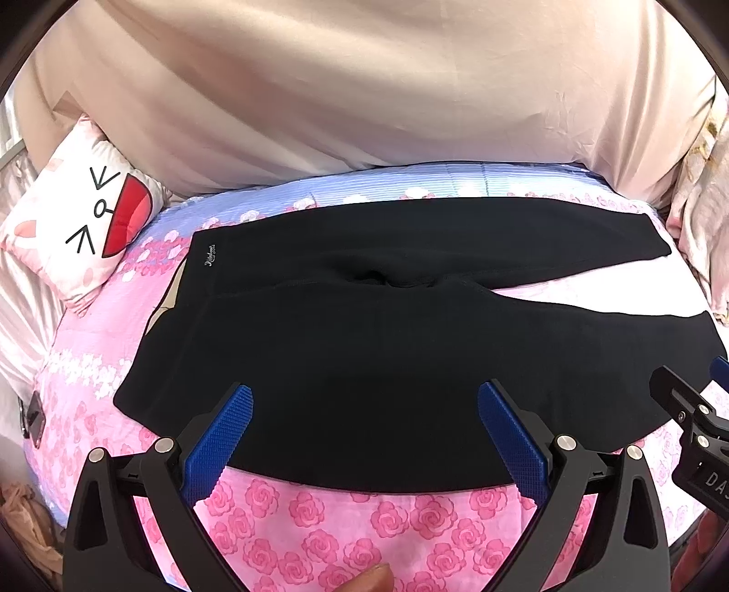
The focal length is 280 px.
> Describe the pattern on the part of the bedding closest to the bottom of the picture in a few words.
Pink roses
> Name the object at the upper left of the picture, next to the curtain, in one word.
Pillow
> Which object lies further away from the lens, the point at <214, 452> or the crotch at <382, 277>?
It would be the crotch at <382, 277>.
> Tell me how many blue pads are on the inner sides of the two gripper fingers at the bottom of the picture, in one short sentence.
There are two blue pads.
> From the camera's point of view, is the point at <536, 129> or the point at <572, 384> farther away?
Looks like the point at <536, 129>.
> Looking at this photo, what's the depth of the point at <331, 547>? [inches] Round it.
It's roughly 7 inches from the lens.
